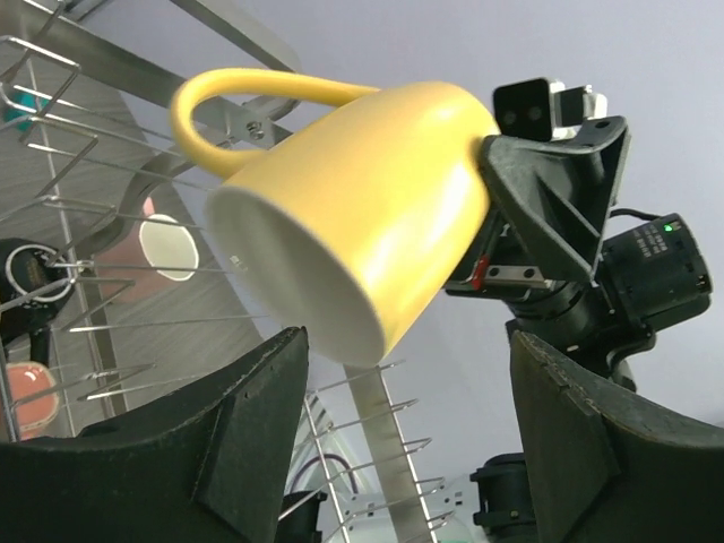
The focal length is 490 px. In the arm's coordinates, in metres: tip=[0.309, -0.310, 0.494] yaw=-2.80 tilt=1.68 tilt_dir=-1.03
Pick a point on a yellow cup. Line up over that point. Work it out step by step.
Yellow cup: at (346, 212)
Where the gripper would land: (391, 339)
Offset right in the image ≈ -0.036 m
Offset up in the image ≈ 0.017 m
Image right, in the arm's axes = (cos(yaw), sin(yaw)) = (cos(-2.80), sin(-2.80)) = (-0.942, -0.335)
Image up, in the arm's axes = (-sin(yaw), cos(yaw)) = (0.335, -0.942)
Move = offset right · image right + offset up · image up = -0.036 · (-0.942, -0.335) + 0.017 · (0.335, -0.942) = (0.040, -0.004) m
New position = tip + move = (0.309, -0.310) + (0.040, -0.004) = (0.349, -0.314) m
Length of the move = √(0.040² + (-0.004)²) = 0.040 m
Lined up before the move (within 0.02 m)? 0.040 ≥ 0.02, so no
